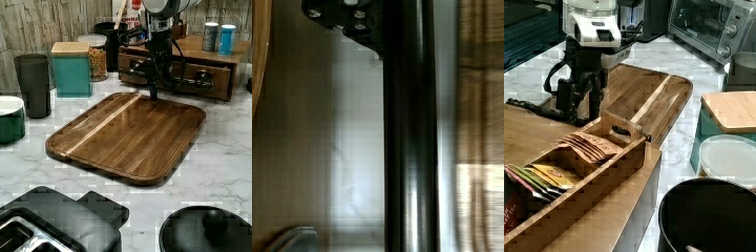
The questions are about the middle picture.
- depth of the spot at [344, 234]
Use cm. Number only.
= 20.6
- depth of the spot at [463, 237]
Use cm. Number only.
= 18.0
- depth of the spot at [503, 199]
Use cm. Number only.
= 17.9
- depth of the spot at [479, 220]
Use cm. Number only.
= 18.0
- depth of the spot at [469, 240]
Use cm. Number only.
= 18.0
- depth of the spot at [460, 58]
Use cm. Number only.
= 19.4
